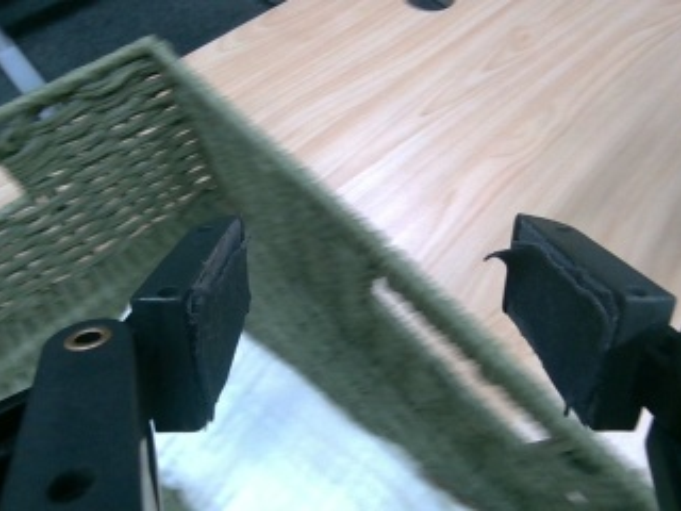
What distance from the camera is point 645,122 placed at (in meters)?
0.349

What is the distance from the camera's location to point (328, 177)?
1.054 ft

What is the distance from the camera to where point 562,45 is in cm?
39.6

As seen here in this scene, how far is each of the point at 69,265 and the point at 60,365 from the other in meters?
0.233

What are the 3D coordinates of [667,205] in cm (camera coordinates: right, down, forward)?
(22.3, -3.4, 31.0)

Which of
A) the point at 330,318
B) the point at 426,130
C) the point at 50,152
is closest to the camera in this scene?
the point at 50,152

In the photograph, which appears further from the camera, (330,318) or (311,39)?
(311,39)

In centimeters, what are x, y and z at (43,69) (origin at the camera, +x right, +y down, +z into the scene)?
(-87.3, -54.8, 134.5)

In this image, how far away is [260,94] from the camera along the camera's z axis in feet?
1.189

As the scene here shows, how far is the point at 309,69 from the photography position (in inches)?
14.86

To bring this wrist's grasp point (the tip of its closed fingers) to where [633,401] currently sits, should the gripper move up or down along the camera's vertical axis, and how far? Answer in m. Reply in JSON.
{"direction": "down", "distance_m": 0.018}

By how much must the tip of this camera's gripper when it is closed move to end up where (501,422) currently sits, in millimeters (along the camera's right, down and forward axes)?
(46, 53, 51)

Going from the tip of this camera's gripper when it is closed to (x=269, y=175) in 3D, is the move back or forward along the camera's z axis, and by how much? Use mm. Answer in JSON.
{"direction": "forward", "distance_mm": 77}

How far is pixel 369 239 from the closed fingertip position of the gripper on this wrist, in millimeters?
44

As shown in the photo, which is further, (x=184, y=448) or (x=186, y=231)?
(x=186, y=231)

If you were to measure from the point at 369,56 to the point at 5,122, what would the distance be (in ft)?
0.911

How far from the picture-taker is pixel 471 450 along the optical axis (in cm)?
20.4

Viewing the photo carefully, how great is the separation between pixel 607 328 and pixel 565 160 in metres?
0.294

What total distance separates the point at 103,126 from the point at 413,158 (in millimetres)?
199

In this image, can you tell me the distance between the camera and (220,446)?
23.2 cm

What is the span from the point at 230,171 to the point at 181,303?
17.3cm

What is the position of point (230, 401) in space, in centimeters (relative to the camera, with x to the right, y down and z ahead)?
(-5.8, 7.7, 24.3)

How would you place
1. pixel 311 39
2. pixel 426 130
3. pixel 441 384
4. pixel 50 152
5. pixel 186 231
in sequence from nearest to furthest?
pixel 441 384
pixel 50 152
pixel 186 231
pixel 426 130
pixel 311 39

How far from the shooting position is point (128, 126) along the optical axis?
9.13 inches

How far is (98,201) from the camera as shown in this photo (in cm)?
25.2

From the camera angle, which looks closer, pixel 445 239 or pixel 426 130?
pixel 445 239

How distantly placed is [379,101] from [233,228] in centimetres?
28.8
